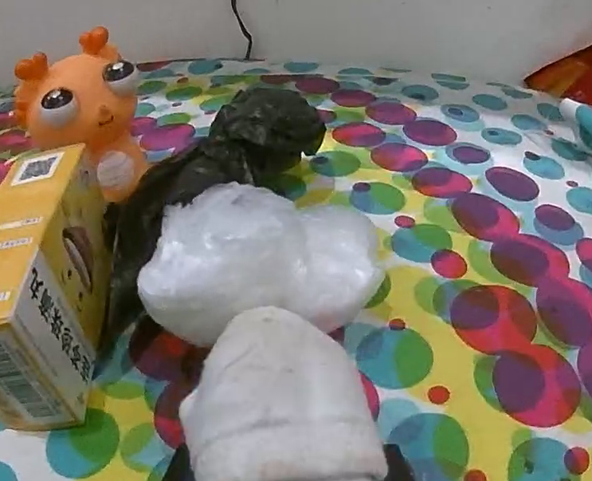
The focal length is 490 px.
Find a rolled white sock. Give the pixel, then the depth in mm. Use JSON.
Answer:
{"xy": [296, 454], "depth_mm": 89}

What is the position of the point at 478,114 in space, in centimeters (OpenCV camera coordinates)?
(11.2, -8.2, 28.4)

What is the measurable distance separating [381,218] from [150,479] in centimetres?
13.7

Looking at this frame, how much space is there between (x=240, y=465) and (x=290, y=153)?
13.2 centimetres

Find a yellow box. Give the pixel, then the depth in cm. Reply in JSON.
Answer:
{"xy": [25, 294], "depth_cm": 11.1}

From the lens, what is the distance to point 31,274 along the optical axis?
0.379 ft

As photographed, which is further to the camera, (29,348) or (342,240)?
(342,240)

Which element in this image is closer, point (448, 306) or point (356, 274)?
point (356, 274)

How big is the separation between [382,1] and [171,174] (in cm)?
23.1

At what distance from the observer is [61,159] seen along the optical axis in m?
0.157

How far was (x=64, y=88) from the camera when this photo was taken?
0.589 feet

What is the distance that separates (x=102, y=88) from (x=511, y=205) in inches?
7.35

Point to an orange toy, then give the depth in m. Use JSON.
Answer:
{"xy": [80, 111], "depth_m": 0.183}

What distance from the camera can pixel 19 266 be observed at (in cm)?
11.5

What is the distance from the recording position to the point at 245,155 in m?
0.183

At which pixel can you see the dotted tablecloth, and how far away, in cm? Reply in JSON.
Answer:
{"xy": [574, 414], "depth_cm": 12.9}

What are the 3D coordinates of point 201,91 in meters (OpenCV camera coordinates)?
(-0.062, -0.102, 0.318)

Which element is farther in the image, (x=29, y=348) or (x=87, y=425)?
(x=87, y=425)

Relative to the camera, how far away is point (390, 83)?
1.041 feet

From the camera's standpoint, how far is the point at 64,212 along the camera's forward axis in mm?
142

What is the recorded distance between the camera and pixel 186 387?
0.144 meters
